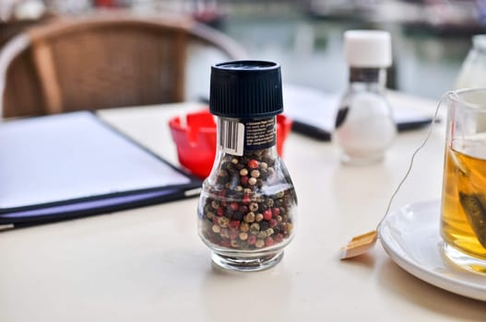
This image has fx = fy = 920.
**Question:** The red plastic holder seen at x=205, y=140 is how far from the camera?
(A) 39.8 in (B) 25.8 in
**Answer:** (B)

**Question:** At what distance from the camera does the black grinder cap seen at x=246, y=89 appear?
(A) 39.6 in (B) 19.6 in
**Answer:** (B)

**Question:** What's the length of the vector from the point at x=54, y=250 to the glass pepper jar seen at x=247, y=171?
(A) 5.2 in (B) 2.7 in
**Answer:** (A)

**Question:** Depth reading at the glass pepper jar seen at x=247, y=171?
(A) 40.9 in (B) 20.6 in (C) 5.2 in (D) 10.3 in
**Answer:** (B)

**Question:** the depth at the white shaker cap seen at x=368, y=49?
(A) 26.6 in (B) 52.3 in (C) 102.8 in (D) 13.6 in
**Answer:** (A)

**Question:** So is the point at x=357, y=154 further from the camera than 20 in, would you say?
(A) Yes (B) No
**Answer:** (A)

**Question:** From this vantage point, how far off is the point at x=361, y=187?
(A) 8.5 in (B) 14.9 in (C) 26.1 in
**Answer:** (C)

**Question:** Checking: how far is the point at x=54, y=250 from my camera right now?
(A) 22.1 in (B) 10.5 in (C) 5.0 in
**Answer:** (A)

